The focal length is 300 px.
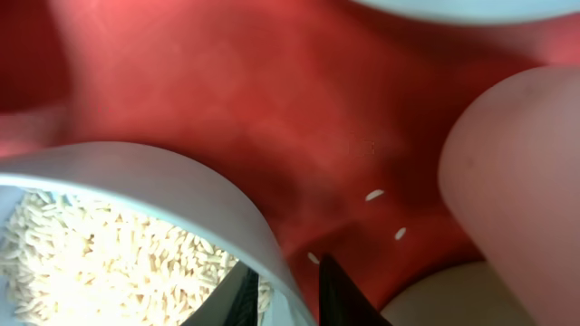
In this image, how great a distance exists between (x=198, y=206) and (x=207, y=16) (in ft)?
0.165

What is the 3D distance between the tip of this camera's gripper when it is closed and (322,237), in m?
0.022

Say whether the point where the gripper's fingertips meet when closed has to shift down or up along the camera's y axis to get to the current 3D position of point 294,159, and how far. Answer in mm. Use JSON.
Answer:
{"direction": "up", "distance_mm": 35}

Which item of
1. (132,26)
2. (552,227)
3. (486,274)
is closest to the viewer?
(552,227)

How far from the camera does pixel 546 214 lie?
0.186 ft

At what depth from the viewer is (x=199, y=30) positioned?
0.261 feet

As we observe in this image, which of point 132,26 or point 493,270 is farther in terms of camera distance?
point 493,270

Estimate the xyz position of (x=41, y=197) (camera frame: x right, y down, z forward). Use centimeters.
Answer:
(-7.6, 1.0, 8.9)

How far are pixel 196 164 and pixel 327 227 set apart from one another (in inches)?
2.07

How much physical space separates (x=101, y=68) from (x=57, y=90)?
0.015m

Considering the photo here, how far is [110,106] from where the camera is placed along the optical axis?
0.086 m

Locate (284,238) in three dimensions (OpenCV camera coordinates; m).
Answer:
(-0.002, 0.028, 0.110)

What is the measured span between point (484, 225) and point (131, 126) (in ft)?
0.340

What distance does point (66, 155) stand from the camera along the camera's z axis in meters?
0.074

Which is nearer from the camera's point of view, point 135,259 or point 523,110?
point 523,110

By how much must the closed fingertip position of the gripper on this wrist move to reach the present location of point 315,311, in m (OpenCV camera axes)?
(0.012, 0.030, 0.032)

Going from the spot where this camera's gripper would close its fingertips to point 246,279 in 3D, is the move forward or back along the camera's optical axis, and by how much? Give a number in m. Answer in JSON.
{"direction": "back", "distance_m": 0.020}

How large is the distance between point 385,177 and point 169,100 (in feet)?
0.246

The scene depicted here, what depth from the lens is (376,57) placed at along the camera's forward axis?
3.39 inches

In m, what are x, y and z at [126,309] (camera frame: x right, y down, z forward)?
(-0.056, 0.050, 0.100)

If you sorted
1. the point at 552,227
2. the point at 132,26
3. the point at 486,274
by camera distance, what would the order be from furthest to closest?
the point at 486,274
the point at 132,26
the point at 552,227

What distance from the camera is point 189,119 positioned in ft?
0.293

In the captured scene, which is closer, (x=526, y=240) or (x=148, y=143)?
(x=526, y=240)

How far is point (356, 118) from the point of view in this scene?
9.3 centimetres

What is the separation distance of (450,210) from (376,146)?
0.120 ft

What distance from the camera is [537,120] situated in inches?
2.60

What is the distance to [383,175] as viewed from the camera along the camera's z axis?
103 mm
